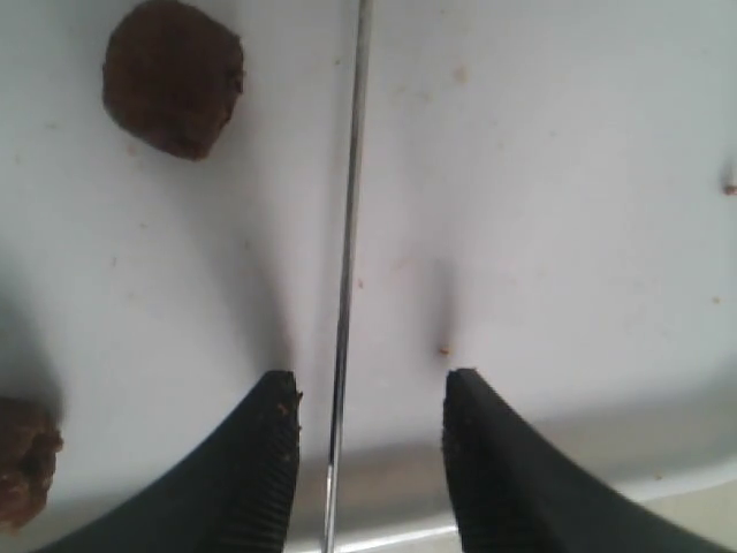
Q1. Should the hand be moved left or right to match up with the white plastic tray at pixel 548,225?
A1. My answer: right.

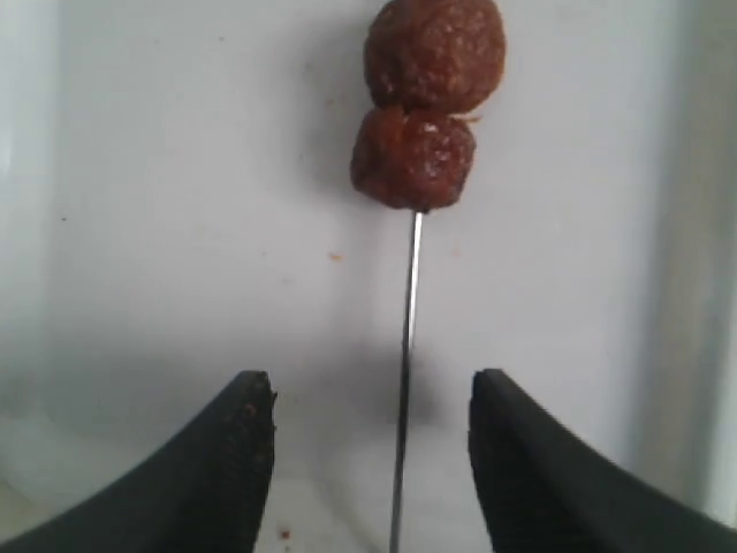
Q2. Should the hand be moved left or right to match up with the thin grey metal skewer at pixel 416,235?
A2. My answer: right.

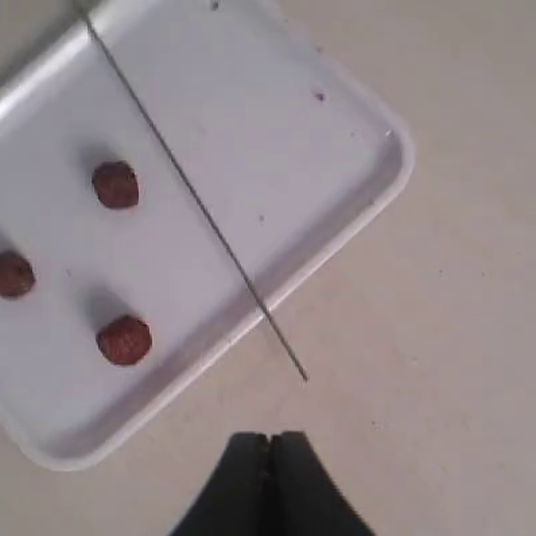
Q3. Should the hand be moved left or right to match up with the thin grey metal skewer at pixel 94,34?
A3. My answer: left.

